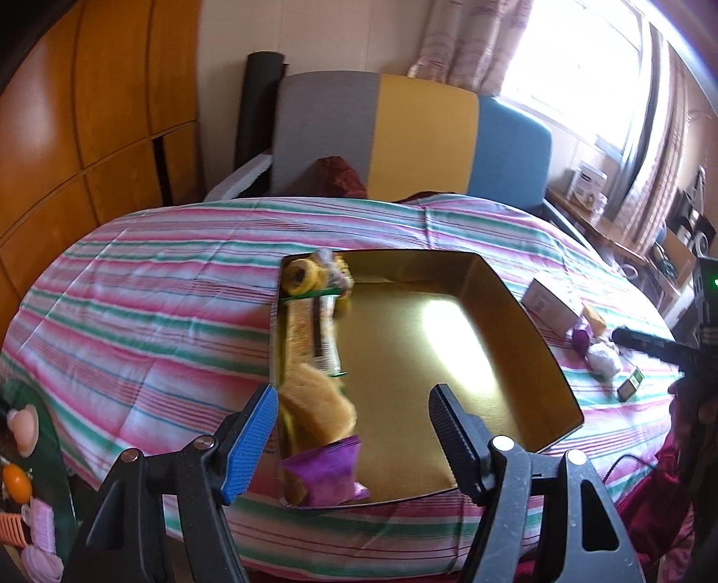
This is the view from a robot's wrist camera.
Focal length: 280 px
Quick one: the point at (455, 331) or the point at (163, 204), which is farther out from the camera?
point at (163, 204)
Quick one: the point at (554, 216) or the point at (454, 212), which is farther out from the camera?
point at (554, 216)
Quick one: the point at (461, 141) or the point at (346, 361), which is farther out from the camera?
point at (461, 141)
Report the depth value at the point at (489, 275). Use inches. A rough figure will do. Digits only.
13
